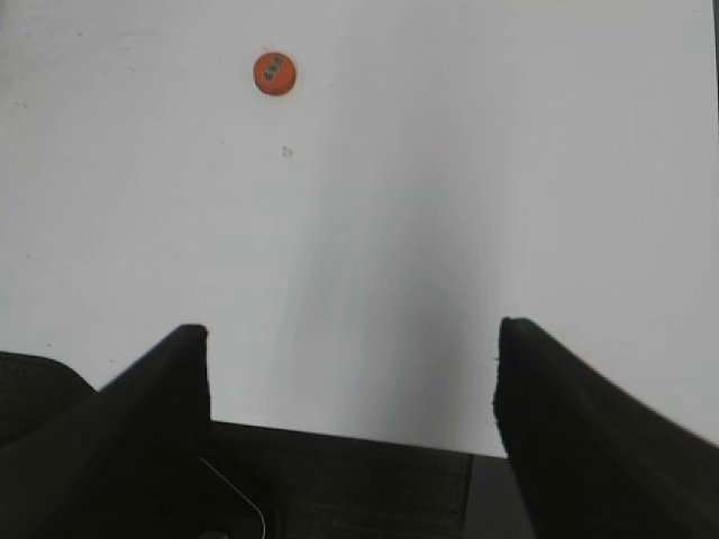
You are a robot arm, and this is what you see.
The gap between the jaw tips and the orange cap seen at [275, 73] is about 30.3cm.
